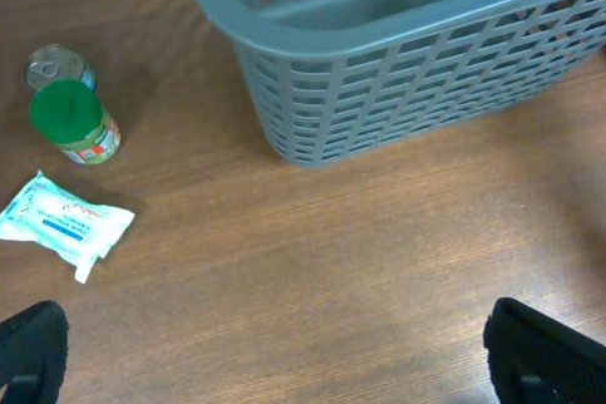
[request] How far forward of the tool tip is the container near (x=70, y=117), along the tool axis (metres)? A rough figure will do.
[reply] Around 0.33 metres to go.
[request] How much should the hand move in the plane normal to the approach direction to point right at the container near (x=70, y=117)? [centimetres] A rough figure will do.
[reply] You'd move 23 centimetres left and 5 centimetres down.
